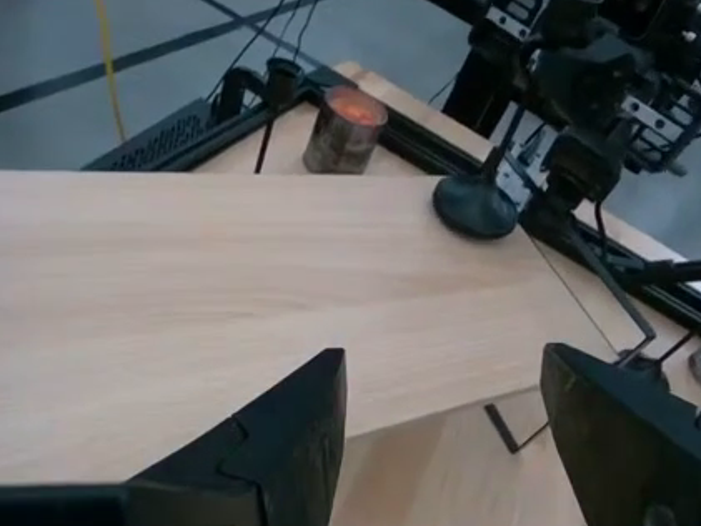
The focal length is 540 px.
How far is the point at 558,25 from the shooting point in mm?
332

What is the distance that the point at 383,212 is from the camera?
1.289ft

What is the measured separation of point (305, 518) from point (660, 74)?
38.8 centimetres

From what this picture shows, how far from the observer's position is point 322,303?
314mm

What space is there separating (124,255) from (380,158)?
470 mm

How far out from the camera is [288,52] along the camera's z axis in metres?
2.665

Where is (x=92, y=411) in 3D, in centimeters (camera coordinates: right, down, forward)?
(-10.8, 6.3, 23.3)

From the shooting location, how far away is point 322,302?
315 mm

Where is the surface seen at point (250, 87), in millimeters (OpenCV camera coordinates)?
(-122, -218, 681)

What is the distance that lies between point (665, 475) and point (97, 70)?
2.377 meters

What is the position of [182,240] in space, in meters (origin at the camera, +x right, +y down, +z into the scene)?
(-0.095, -0.013, 0.314)

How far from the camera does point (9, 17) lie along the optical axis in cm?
213.8

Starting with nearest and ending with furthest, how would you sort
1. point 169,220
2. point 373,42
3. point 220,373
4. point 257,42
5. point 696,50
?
1. point 220,373
2. point 169,220
3. point 696,50
4. point 257,42
5. point 373,42

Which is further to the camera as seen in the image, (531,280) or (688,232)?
(688,232)

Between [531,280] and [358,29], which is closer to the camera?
[531,280]

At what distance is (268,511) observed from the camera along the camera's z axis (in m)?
0.062

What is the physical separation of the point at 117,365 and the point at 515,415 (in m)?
0.364

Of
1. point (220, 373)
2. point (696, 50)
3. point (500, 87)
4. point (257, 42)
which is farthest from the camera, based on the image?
point (257, 42)

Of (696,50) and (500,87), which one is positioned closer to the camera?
(696,50)

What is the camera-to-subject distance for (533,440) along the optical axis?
0.477m

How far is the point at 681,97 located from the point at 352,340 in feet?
0.892

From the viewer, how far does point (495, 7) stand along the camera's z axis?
0.418 metres

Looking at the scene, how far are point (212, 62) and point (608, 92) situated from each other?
2.314m
